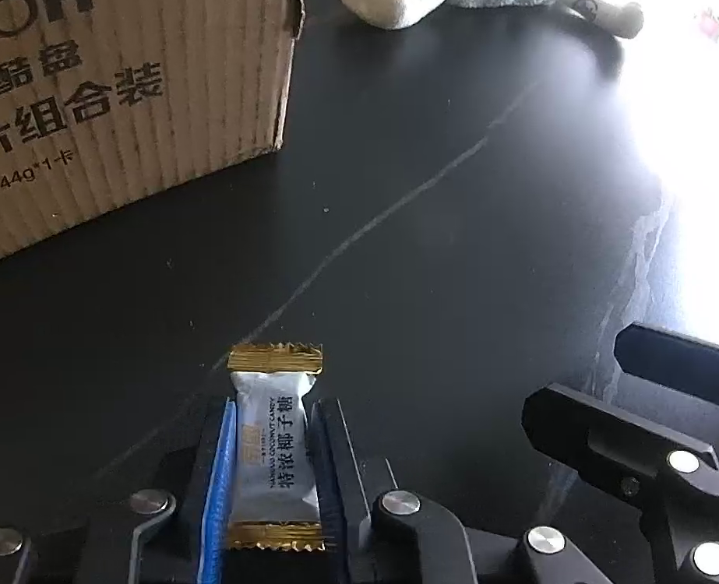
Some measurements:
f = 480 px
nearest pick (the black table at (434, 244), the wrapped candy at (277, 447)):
the wrapped candy
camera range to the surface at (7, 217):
121 mm
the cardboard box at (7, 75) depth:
87 mm
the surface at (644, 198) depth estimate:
232 mm
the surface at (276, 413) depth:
123 mm
